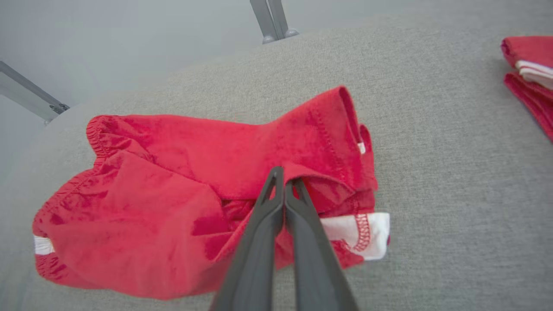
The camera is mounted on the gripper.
does the spot at column 191, row 175 exceed 100 mm in distance from the camera
Yes or no? yes
Give a pixel on any garment, and its distance along the optical axis in millimeters. It may not be in the frame, in which case answer 'none'. column 173, row 194, 176 mm
How far away from the viewer does the spot at column 443, row 161 sit? 153 mm
